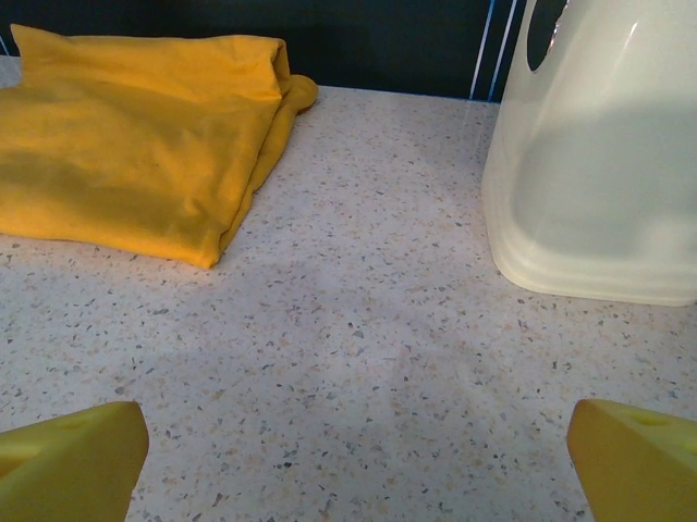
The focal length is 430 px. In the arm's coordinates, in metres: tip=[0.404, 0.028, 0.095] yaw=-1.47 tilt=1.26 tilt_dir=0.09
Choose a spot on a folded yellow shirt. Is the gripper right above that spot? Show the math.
Folded yellow shirt: at (131, 152)
Where the gripper would land: below the image
Error right in the image ~ -0.149 m
Error up in the image ~ 0.218 m
Image right, in the arm's axes = (cos(yaw), sin(yaw)) = (cos(-1.47), sin(-1.47)) = (0.101, -0.995)
Image up, in the arm's axes = (-sin(yaw), cos(yaw)) = (0.995, 0.101)
Move = error right * image right + error up * image up = -0.149 * (0.101, -0.995) + 0.218 * (0.995, 0.101) = (0.202, 0.170) m
New position = tip + move = (0.404, 0.028) + (0.202, 0.170) = (0.606, 0.198) m
Distance to move = sqrt(0.202**2 + 0.170**2) = 0.264 m
Lined up (within 0.02 m)? 0.264 >= 0.02, so no
